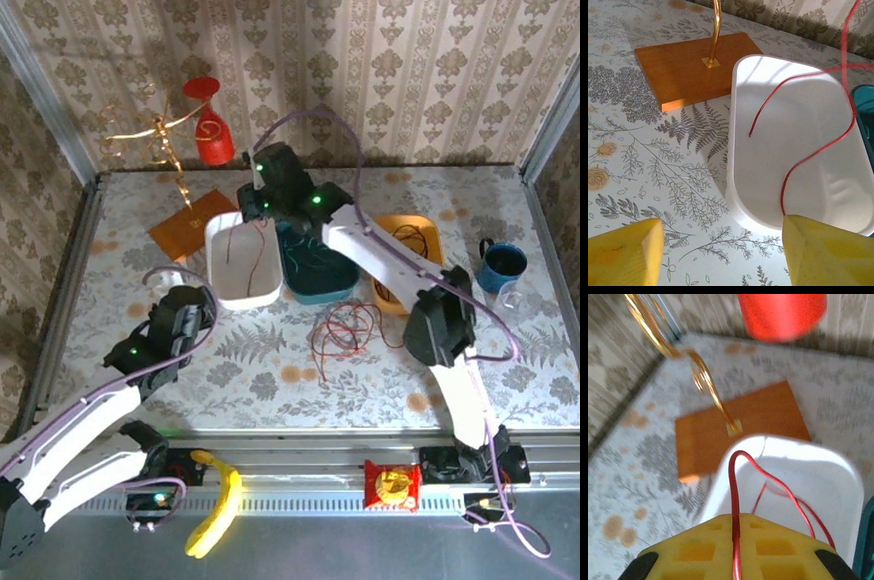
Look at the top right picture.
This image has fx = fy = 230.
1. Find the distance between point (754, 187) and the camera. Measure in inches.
11.4
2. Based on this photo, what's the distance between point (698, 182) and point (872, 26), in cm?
48.6
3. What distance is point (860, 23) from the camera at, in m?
0.488
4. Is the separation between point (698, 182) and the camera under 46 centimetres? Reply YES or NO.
YES
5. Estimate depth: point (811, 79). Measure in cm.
35.6
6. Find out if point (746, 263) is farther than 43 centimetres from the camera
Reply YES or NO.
NO
